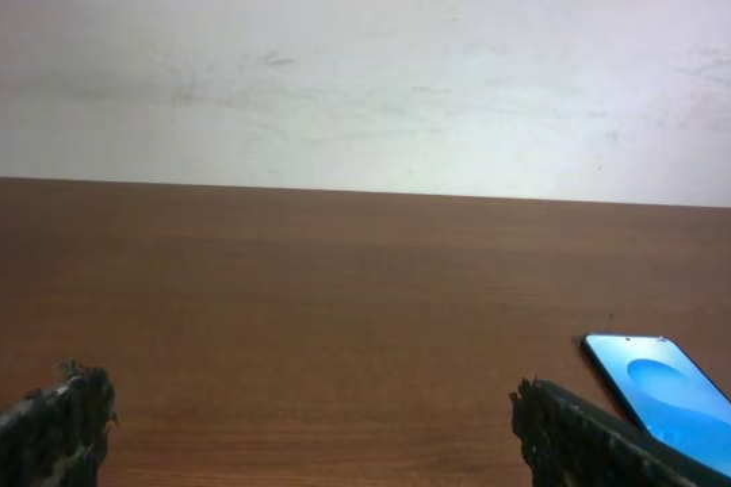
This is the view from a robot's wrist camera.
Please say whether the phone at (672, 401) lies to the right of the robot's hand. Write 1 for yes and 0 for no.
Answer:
1
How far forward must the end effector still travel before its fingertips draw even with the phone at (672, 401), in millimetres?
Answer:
158
